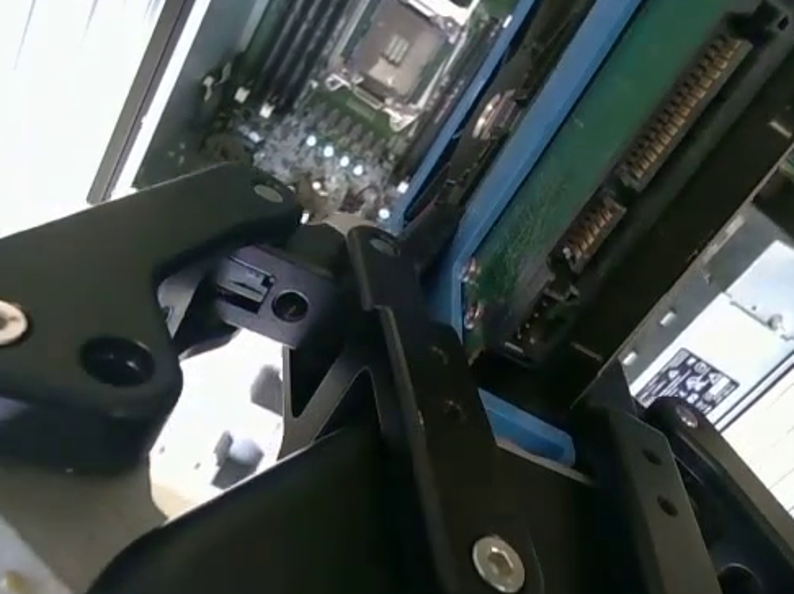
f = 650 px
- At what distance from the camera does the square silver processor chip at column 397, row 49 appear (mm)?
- Around 480 millimetres.
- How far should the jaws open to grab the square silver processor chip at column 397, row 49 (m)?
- roughly 0.056 metres
